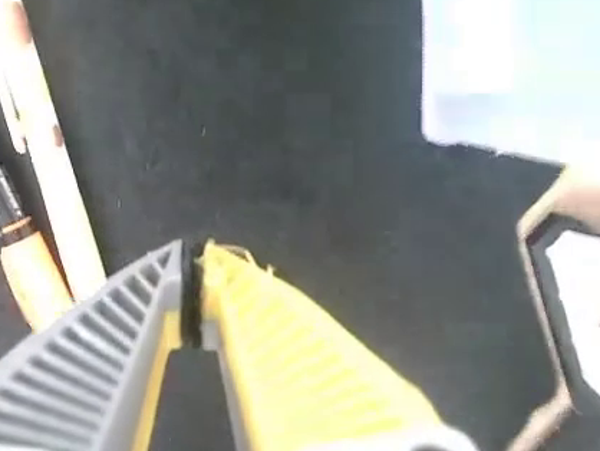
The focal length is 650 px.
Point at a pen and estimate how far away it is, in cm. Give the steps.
Location: (13, 56)
Edges: (12, 134), (58, 120)
Span in the image = sqrt((58 - 12)^2 + (134 - 120)^2) = 48 px
True span ≈ 1.6 cm
Distance from the camera = focal length * true span / span in the image = 650 * 1.6 / 48 = 21.7 cm
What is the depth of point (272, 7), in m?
0.207
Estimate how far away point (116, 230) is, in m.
0.215
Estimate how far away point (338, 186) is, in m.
0.213
